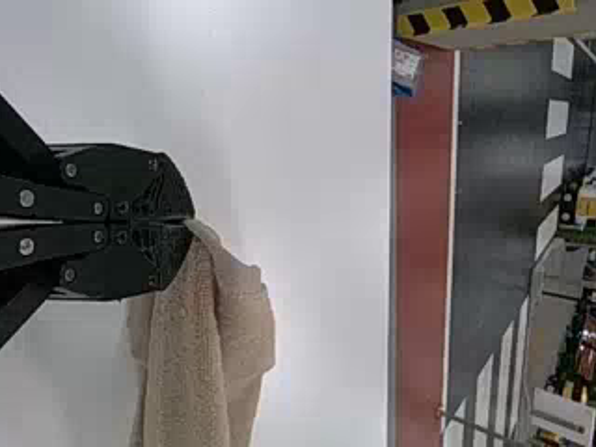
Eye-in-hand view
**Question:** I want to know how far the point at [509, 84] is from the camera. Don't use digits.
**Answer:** Three hundred eighty-five centimetres.

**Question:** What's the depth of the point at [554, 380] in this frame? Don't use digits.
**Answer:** Eight hundred forty-five centimetres.

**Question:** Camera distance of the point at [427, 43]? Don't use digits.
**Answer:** Two hundred thirty-three centimetres.

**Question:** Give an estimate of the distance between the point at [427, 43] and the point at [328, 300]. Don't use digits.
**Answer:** Two hundred thirty centimetres.

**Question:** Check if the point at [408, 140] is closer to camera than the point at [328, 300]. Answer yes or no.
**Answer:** No.

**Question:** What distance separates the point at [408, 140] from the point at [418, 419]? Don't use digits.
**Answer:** Two hundred nine centimetres.

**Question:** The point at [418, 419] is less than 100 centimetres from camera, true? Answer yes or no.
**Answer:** No.

